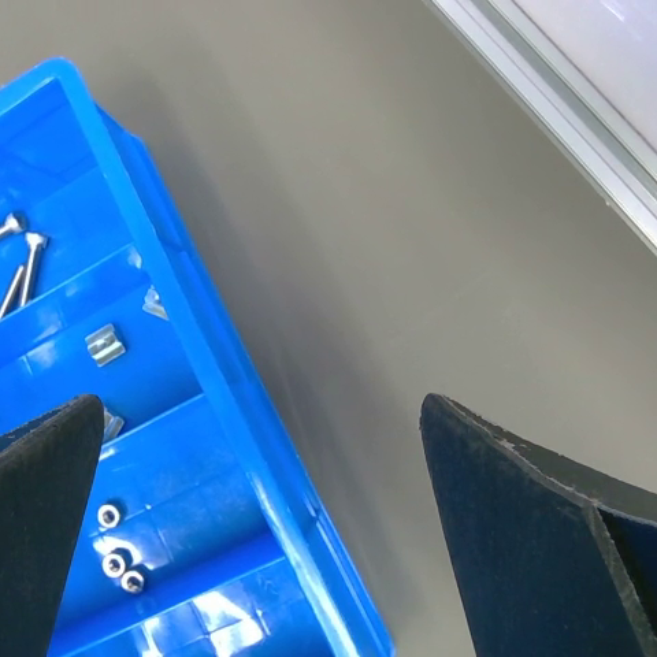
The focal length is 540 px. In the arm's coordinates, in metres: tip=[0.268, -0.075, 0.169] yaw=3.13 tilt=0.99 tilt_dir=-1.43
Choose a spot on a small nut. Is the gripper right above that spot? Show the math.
Small nut: pixel (132, 581)
Where the gripper would land: (326, 396)
Gap right in the picture ≈ -0.115 m
Gap up in the picture ≈ -0.109 m
Picture right, in the arm's axes = (cos(yaw), sin(yaw)) = (cos(3.13), sin(3.13)) = (-1.000, 0.012)
Picture up, in the arm's axes = (-sin(yaw), cos(yaw)) = (-0.012, -1.000)
Move = gap right × picture right + gap up × picture up = -0.115 × (-1.000, 0.012) + (-0.109) × (-0.012, -1.000) = (0.116, 0.108) m
Goal = tip + move = (0.268, -0.075) + (0.116, 0.108) = (0.384, 0.033) m
Length of the move = √(0.116² + 0.108²) = 0.158 m
Lined up (within 0.02 m)? 0.158 ≥ 0.02, so no
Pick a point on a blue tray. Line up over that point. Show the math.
Blue tray: pixel (226, 527)
Where the gripper would land: (326, 396)
Gap right in the picture ≈ -0.057 m
Gap up in the picture ≈ -0.075 m
Picture right, in the arm's axes = (cos(yaw), sin(yaw)) = (cos(3.13), sin(3.13)) = (-1.000, 0.012)
Picture up, in the arm's axes = (-sin(yaw), cos(yaw)) = (-0.012, -1.000)
Move = gap right × picture right + gap up × picture up = -0.057 × (-1.000, 0.012) + (-0.075) × (-0.012, -1.000) = (0.058, 0.074) m
Goal = tip + move = (0.268, -0.075) + (0.058, 0.074) = (0.326, -0.001) m
Length of the move = √(0.058² + 0.074²) = 0.094 m
Lined up before moving (within 0.02 m)? 0.094 ≥ 0.02, so no
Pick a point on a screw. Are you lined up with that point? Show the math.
Screw: pixel (14, 225)
Where the gripper would land: (326, 396)
Gap right in the picture ≈ -0.191 m
Gap up in the picture ≈ 0.104 m
Picture right, in the arm's axes = (cos(yaw), sin(yaw)) = (cos(3.13), sin(3.13)) = (-1.000, 0.012)
Picture up, in the arm's axes = (-sin(yaw), cos(yaw)) = (-0.012, -1.000)
Move = gap right × picture right + gap up × picture up = -0.191 × (-1.000, 0.012) + 0.104 × (-0.012, -1.000) = (0.190, -0.106) m
Goal = tip + move = (0.268, -0.075) + (0.190, -0.106) = (0.458, -0.181) m
Length of the move = √(0.190² + (-0.106)²) = 0.218 m
Lined up (within 0.02 m)? 0.218 ≥ 0.02, so no
